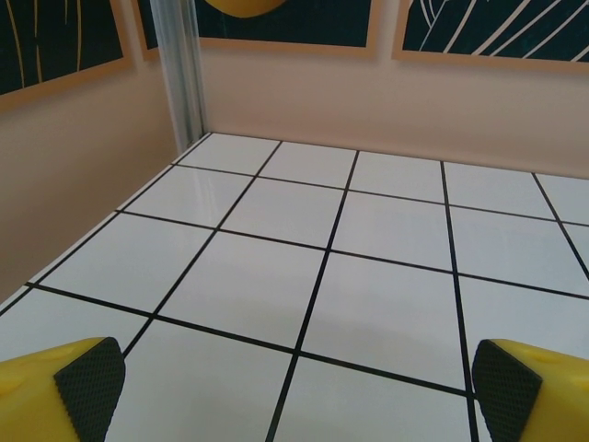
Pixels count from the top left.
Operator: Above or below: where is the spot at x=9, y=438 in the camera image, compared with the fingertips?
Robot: below
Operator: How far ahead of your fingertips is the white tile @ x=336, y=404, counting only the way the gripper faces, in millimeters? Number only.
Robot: 63
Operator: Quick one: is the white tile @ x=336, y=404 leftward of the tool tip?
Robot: nope
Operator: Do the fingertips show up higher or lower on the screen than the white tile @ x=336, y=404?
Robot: higher
